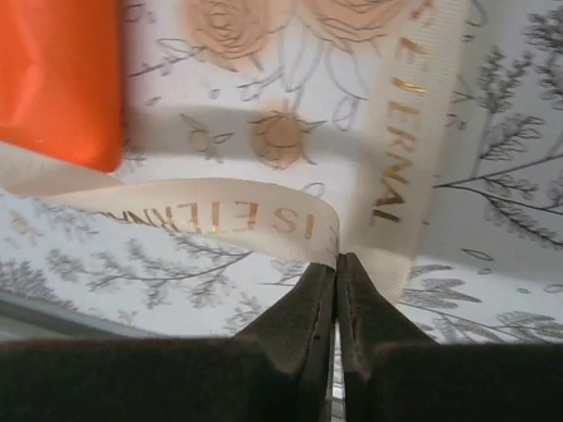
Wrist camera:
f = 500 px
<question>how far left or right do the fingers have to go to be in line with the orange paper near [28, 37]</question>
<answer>8.6 cm to the left.</answer>
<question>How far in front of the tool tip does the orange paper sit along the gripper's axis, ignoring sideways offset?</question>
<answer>4.0 cm.</answer>
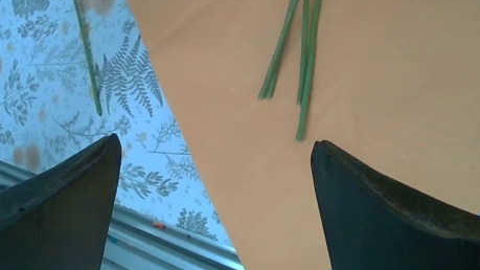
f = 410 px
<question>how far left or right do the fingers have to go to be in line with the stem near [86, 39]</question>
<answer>17.6 cm to the left.</answer>
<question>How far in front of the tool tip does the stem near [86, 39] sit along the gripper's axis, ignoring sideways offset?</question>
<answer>32.4 cm.</answer>
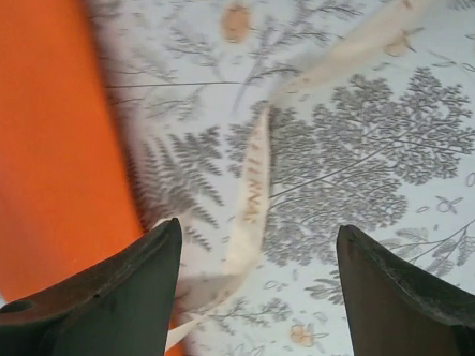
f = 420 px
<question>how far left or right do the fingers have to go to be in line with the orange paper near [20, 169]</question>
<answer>16.9 cm to the left.</answer>
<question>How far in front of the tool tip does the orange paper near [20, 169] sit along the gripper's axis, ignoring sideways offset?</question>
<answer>11.2 cm.</answer>
